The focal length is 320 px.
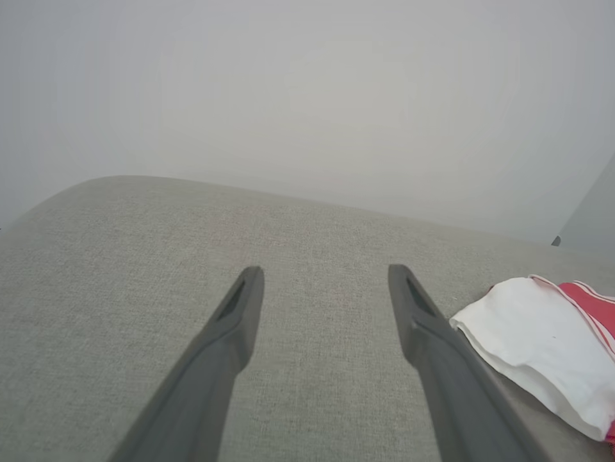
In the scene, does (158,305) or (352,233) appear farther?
(352,233)

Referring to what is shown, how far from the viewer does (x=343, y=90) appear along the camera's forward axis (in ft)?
1.774

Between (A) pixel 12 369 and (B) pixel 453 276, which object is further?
(B) pixel 453 276

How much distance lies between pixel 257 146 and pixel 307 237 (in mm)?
337

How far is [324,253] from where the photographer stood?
0.322m

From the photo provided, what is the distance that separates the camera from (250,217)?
365mm

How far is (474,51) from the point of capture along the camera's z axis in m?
0.477

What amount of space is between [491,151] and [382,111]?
232 millimetres

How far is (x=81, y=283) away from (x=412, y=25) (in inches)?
21.18

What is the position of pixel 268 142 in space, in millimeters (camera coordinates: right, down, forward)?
(-74, -171, 609)

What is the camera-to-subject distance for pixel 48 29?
51.1 cm

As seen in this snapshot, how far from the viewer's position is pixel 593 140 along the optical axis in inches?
21.56

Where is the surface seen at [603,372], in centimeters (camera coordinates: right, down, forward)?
(20.5, 9.9, 20.0)

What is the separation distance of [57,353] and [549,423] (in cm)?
33.9

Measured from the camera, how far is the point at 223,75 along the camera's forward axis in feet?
1.775

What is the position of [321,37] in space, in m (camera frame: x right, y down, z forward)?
(0.022, -0.307, 0.488)

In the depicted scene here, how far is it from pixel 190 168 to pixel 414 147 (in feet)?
1.469

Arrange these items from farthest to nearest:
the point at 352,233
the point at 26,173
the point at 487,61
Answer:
the point at 26,173 > the point at 487,61 > the point at 352,233

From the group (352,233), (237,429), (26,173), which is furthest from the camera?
(26,173)

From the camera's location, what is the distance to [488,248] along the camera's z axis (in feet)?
1.175

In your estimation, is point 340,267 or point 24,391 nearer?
point 24,391

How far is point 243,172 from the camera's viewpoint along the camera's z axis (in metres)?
0.652

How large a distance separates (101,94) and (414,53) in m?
0.550
